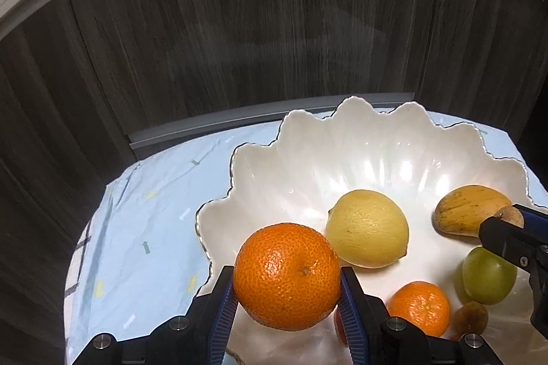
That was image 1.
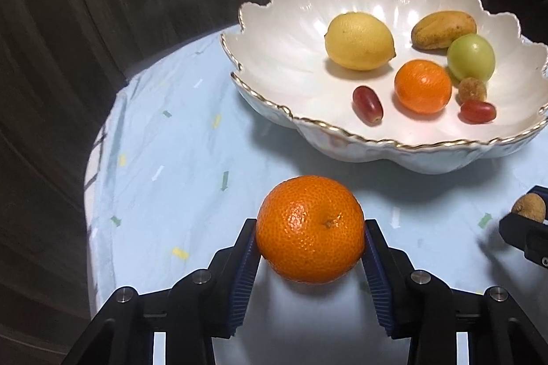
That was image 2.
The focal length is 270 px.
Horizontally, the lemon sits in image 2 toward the right.
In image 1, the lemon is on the right.
